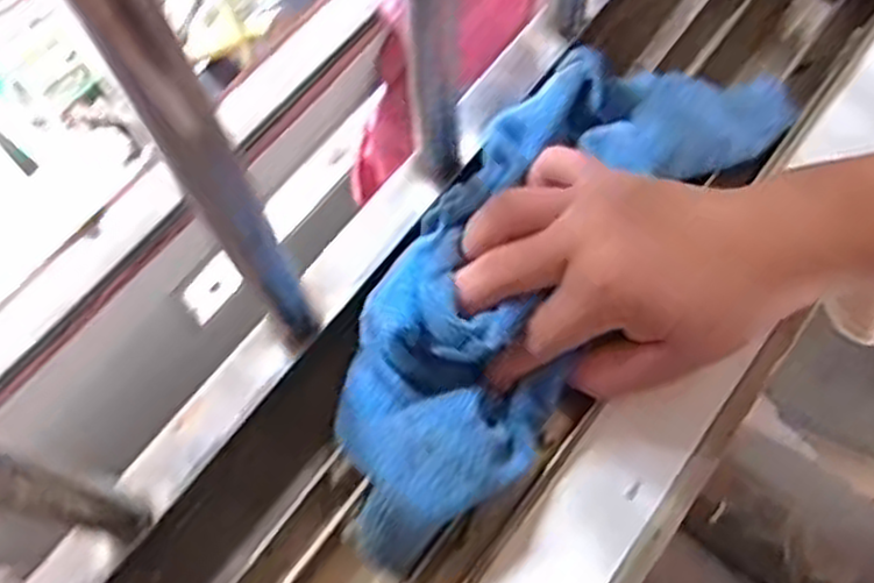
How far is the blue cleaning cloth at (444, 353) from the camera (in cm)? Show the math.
Endpoints: (761, 76), (386, 569)
Real span ≈ 27.9 cm
Span in the image = sqrt((761 - 386)^2 + (569 - 76)^2) = 619 px
Focal length ≈ 890 px
Depth = focal length * real span / span in the image = 890 * 27.9 / 619 = 40.1 cm
